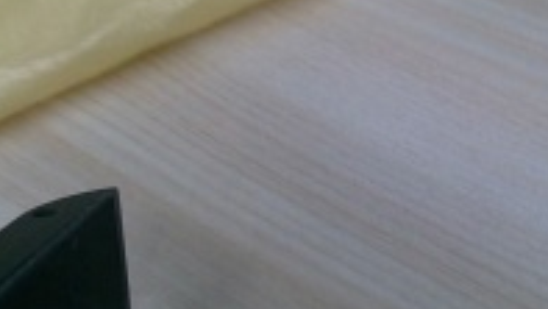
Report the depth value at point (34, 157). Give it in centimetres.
Approximately 12.2 cm
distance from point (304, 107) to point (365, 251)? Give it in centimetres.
Approximately 3.2 cm
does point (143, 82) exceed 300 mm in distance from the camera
Nope
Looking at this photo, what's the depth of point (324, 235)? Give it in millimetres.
Approximately 107 mm
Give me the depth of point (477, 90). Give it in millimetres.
Approximately 117 mm
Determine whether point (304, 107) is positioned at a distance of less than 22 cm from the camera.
Yep
